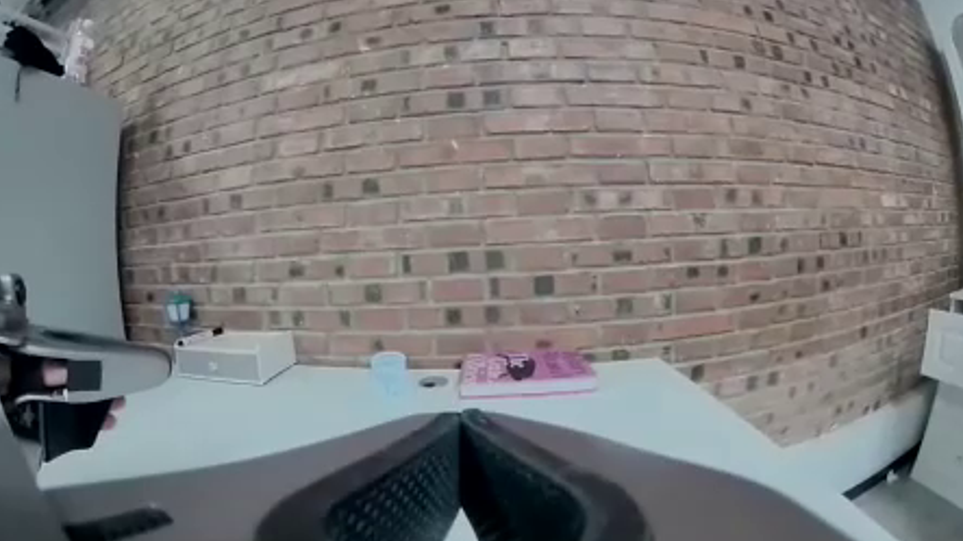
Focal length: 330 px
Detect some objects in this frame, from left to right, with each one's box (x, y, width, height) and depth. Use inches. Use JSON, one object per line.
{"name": "white box", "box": [174, 330, 122, 55], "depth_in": 22.9}
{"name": "light blue cup", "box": [370, 352, 39, 43], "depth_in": 23.8}
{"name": "pink book", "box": [459, 350, 139, 48], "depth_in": 22.0}

